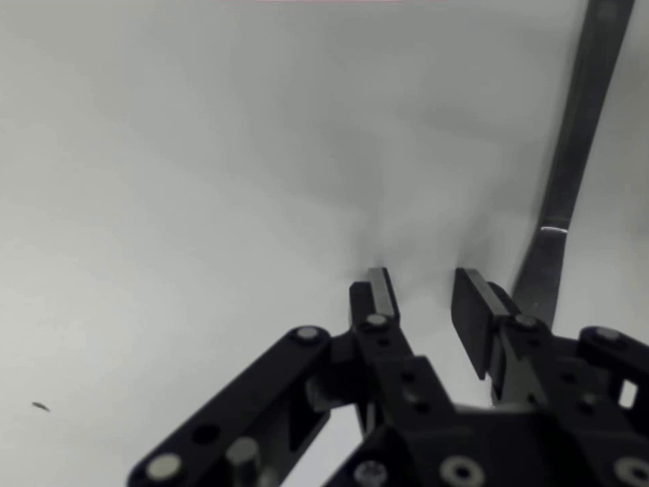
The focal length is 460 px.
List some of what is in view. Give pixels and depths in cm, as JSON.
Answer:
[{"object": "knife", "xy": [576, 142], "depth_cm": 14.9}]

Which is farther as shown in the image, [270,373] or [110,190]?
[110,190]

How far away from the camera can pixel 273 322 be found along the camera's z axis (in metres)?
0.182

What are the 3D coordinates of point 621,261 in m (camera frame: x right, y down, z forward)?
(0.105, 0.006, 0.162)

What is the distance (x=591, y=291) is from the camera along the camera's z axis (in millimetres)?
166

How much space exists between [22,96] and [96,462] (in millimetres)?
161

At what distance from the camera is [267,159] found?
0.160 meters

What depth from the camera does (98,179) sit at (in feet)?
0.551

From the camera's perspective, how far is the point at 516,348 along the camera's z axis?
4.41 inches

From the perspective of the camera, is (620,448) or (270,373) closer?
(620,448)

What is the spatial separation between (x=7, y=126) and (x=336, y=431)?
0.172m

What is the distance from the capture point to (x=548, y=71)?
14.3cm

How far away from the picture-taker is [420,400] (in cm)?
8.8

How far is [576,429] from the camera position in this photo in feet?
0.261

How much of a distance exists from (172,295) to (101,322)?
0.034 m

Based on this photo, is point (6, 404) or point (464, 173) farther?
point (6, 404)

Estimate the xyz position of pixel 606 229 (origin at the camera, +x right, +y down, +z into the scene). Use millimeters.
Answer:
(97, -5, 158)
